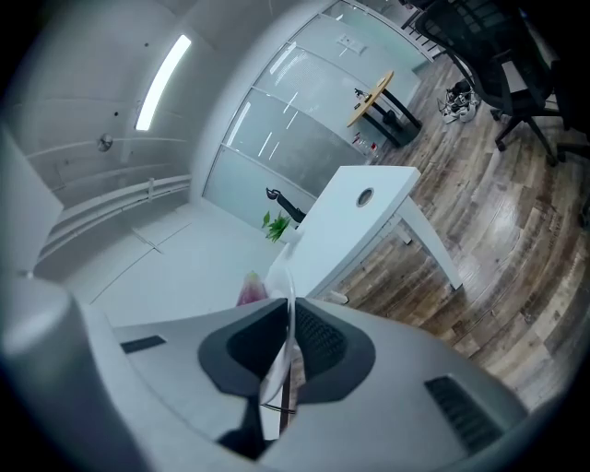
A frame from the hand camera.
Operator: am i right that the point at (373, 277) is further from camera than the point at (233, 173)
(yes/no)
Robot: no
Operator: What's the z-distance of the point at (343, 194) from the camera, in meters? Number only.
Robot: 0.52
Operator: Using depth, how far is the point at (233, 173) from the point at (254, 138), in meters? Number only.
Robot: 0.73
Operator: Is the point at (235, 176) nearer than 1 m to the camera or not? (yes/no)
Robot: no
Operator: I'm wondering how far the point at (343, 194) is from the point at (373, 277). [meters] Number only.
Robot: 0.87
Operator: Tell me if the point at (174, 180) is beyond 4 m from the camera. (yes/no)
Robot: no
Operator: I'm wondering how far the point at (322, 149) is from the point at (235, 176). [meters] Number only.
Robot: 1.60
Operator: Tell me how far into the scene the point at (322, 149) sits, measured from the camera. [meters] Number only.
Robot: 2.08
